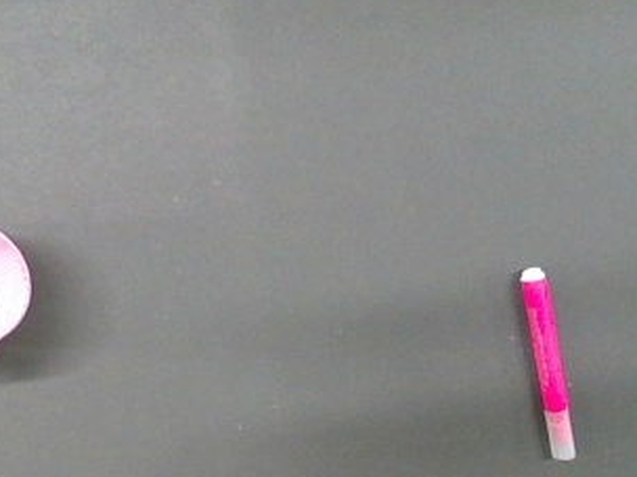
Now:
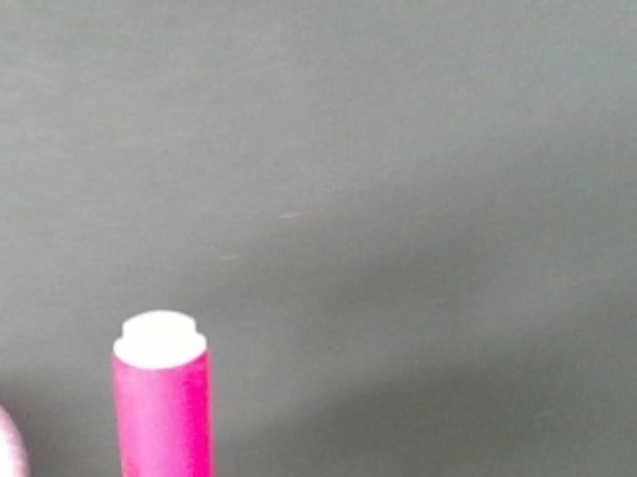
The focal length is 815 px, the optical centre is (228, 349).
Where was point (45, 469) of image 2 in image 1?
[42, 302]
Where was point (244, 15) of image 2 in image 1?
[211, 65]
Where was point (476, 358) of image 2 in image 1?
[307, 289]
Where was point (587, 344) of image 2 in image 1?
[373, 295]
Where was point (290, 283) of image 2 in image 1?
[208, 222]
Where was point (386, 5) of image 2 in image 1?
[291, 76]
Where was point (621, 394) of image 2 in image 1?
[388, 329]
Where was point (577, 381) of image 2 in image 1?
[364, 316]
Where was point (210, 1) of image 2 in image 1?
[194, 53]
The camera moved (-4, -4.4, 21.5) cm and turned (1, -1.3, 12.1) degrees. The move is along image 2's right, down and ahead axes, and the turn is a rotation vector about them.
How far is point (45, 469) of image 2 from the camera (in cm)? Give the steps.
Same point in image 1: (42, 302)
Lens distortion: small
With the camera's turn undone = (42, 302) rotated by (-1, 1.3, -12.1) degrees = (57, 354)
Parallax in y = 354 - 469 = -115 px
Pixels from centre = 354 - 349 = 5 px
Depth = (focal length × move down - pixels from centre × move ahead) / parallax = (815 × (-4.4) - 5 × 21.5) / (-115) = (-3586 - 107.5) / (-115) = -3693.5 / (-115) = 32.1 cm
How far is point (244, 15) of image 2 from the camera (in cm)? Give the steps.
Same point in image 1: (211, 65)
Lens distortion: small
With the camera's turn undone = (211, 65) rotated by (-1, 1.3, -12.1) degrees = (172, 89)
Parallax in y = 89 - 15 = 74 px
Pixels from centre = 89 - 349 = -260 px
Depth = (focal length × move down - pixels from centre × move ahead) / parallax = (815 × (-4.4) - (-260) × 21.5) / 74 = (-3586 - (-5590)) / 74 = 2004 / 74 = 27.1 cm
